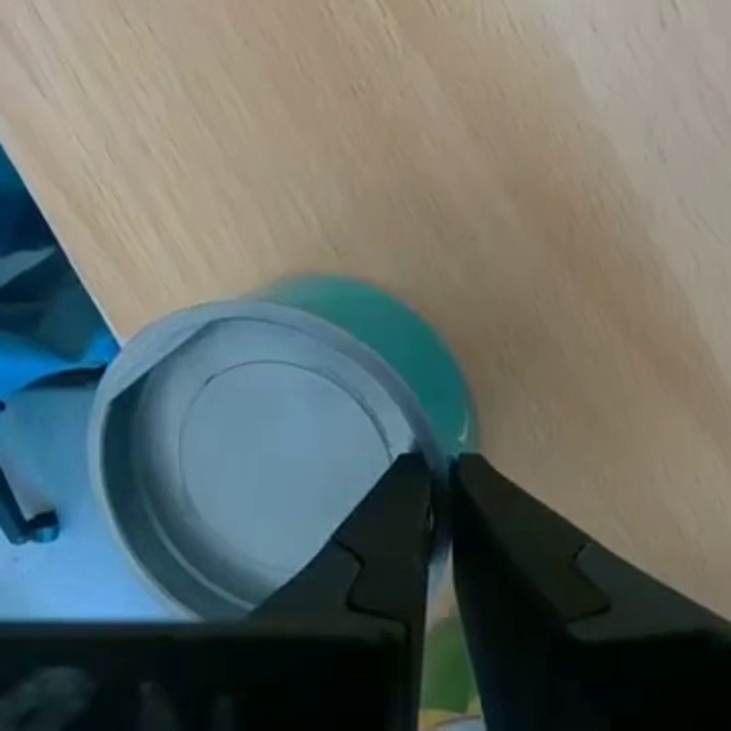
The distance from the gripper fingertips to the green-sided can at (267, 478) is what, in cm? 3.4 centimeters.
